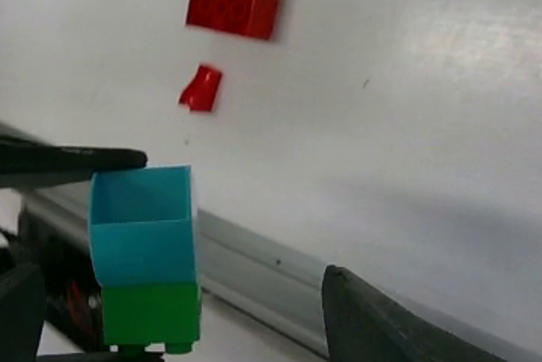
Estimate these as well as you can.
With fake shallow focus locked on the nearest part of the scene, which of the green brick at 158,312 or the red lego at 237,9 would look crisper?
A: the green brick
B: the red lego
A
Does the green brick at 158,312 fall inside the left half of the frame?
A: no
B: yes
B
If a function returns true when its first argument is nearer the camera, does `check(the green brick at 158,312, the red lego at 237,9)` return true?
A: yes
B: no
A
